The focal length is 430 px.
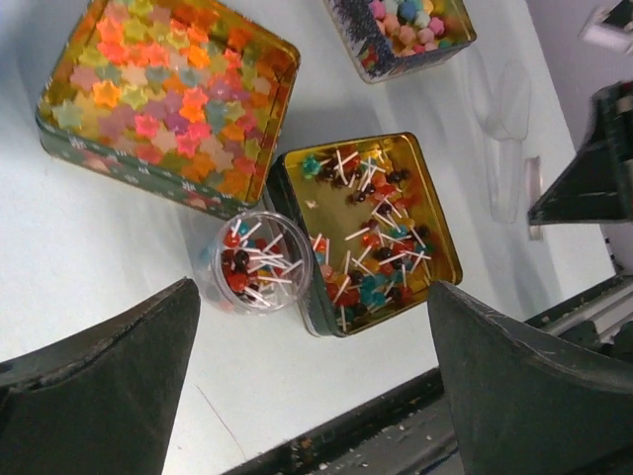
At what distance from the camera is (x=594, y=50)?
2.385 ft

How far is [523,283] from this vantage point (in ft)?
1.895

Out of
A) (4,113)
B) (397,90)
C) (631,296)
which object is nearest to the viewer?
(4,113)

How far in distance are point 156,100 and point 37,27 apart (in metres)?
0.106

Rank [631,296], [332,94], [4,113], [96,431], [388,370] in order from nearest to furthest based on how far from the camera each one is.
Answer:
[96,431] < [4,113] < [388,370] < [332,94] < [631,296]

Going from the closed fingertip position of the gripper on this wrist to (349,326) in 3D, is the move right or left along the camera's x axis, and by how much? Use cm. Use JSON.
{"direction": "right", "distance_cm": 3.5}

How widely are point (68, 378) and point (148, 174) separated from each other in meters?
0.276

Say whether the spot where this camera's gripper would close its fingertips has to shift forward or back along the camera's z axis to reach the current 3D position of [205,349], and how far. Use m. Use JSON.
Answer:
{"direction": "forward", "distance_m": 0.208}

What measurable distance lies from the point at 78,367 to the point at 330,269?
346 mm

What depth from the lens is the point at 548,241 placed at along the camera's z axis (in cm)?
62.6

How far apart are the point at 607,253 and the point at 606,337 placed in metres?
0.144

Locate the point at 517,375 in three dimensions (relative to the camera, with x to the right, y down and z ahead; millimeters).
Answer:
(40, 27, 83)

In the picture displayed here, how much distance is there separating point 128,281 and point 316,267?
0.153 meters

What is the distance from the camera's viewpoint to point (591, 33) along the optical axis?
0.294 metres

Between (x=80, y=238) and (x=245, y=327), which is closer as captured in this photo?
(x=80, y=238)

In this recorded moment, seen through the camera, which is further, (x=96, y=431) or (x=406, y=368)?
(x=406, y=368)

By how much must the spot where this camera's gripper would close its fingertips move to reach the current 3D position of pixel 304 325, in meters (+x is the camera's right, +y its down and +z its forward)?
(-0.009, 0.066, 0.258)

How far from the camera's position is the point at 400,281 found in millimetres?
456

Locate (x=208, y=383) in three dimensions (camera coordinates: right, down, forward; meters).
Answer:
(-0.090, 0.122, 0.353)

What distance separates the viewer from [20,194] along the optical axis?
31.5cm

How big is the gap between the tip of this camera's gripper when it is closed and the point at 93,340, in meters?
0.074

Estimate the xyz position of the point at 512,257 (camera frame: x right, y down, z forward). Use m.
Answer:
(0.267, 0.028, 0.577)

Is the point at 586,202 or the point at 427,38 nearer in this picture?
the point at 586,202

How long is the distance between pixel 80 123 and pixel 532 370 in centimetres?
36.3

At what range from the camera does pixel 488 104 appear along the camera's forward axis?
62.2 centimetres

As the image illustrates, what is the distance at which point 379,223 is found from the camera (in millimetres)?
468

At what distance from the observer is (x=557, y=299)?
0.609 metres
